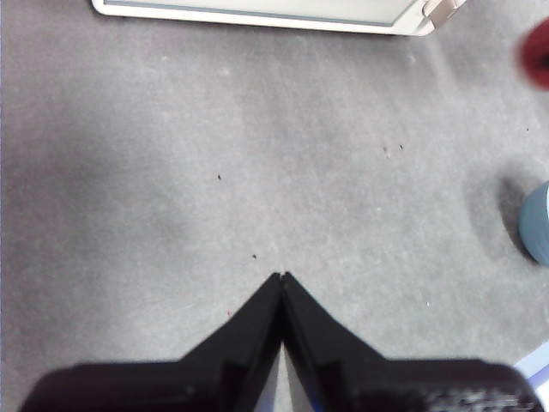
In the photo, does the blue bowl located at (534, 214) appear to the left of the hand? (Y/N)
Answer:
N
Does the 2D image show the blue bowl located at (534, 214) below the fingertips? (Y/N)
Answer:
N.
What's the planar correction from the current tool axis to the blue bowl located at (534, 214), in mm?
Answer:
Go 284 millimeters to the right and 91 millimeters down.
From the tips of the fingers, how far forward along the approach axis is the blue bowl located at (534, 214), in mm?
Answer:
305 millimeters ahead.
